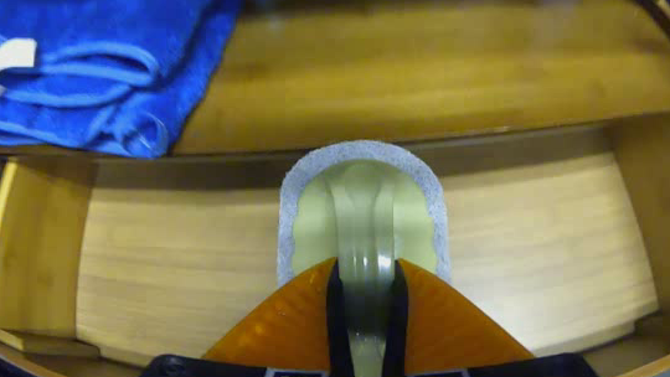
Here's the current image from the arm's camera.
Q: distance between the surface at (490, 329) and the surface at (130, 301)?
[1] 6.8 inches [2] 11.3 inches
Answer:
2
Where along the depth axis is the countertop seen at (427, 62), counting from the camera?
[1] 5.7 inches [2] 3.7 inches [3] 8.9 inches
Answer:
3
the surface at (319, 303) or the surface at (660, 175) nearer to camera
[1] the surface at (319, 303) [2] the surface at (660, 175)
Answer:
1
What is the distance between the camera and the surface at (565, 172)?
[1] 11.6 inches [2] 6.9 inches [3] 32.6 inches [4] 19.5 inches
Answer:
1
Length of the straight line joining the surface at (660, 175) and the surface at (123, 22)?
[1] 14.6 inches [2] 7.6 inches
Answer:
1
